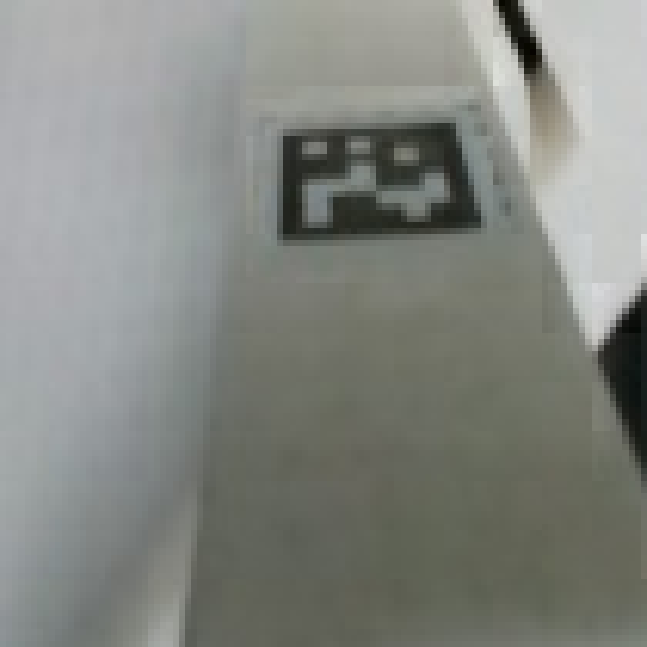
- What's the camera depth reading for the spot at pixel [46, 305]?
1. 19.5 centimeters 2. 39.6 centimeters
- 1
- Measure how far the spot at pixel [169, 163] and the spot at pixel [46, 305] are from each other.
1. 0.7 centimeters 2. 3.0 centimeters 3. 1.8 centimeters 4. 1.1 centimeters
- 2
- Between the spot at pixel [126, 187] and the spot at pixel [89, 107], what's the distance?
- 1.1 centimeters.
